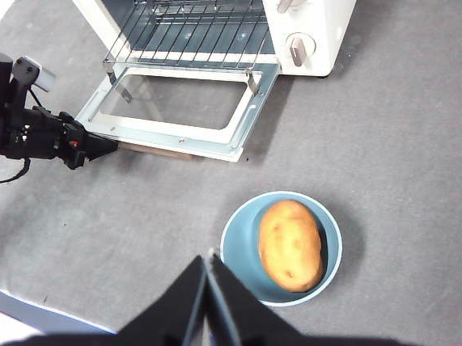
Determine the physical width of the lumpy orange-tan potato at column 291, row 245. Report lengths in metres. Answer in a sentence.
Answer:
Edge to edge, the lumpy orange-tan potato at column 291, row 245 spans 0.063 m.
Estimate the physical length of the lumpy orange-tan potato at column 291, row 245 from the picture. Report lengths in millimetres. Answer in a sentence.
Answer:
The true length of the lumpy orange-tan potato at column 291, row 245, not its pixel size, is 93 mm.
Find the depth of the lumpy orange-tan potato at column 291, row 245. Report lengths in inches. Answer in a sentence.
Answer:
The z-distance from the camera to the lumpy orange-tan potato at column 291, row 245 is 14.1 in.
